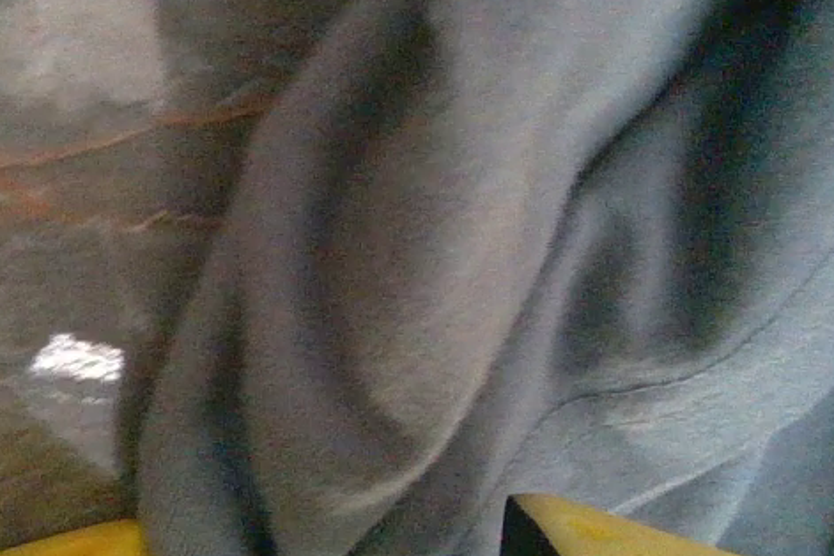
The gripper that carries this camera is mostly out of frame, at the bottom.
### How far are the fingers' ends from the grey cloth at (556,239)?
Estimated at 5.0 centimeters.

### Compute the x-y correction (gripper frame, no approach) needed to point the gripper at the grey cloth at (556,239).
It's 3.1 centimeters to the right and 3.5 centimeters up.

